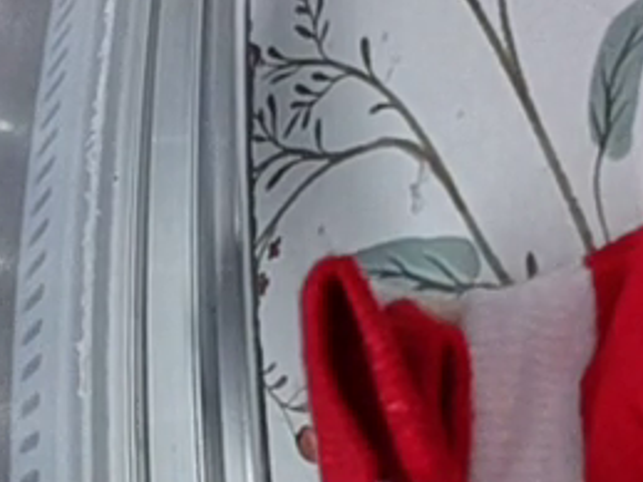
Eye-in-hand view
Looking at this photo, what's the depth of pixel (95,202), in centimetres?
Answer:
23
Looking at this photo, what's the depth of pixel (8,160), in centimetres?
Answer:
31
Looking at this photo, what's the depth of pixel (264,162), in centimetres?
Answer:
17
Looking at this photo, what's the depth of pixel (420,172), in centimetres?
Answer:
13
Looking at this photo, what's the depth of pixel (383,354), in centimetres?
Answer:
8
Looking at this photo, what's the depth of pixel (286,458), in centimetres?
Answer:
14
